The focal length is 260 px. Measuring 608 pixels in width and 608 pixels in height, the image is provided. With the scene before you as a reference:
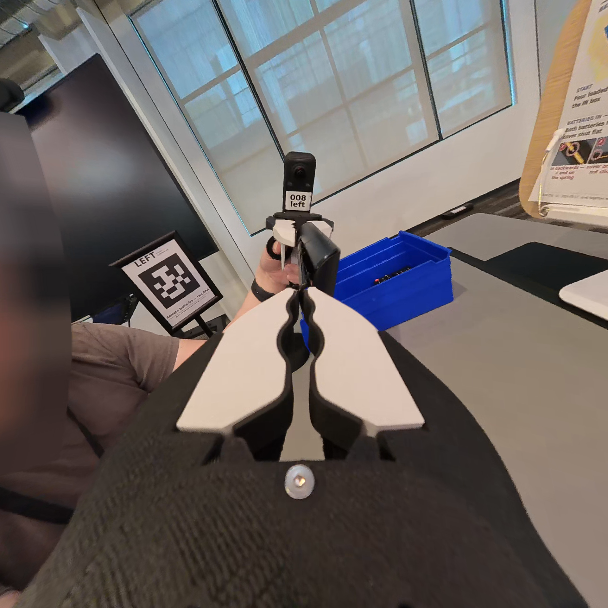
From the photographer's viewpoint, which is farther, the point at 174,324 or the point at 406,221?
the point at 406,221

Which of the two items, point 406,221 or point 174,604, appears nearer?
point 174,604

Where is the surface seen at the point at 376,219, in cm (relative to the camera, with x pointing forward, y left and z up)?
(286.6, -81.6, 95.2)

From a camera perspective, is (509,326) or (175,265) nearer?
(509,326)

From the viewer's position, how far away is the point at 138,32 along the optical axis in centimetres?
220.5

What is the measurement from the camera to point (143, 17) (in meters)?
2.17

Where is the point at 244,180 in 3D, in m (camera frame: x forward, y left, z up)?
(2.728, 0.638, 1.319)

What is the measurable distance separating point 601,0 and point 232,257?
2664 mm

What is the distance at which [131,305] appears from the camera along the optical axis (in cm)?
162.9

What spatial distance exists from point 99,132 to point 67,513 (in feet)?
5.22

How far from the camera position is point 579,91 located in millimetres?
280

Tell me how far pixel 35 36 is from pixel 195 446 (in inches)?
144.65

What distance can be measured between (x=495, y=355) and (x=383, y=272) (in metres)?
0.33

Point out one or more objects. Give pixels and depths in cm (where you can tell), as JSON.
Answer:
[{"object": "bin", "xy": [395, 283], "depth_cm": 43.3}, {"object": "thin black strip", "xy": [300, 273]}, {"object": "instruction board", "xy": [569, 133], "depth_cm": 29.4}, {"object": "remote", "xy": [320, 260], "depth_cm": 16.1}]

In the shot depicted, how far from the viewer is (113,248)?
1.47m

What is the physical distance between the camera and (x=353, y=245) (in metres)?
2.98

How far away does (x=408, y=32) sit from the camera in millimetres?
2282

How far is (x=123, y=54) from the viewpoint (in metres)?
2.16
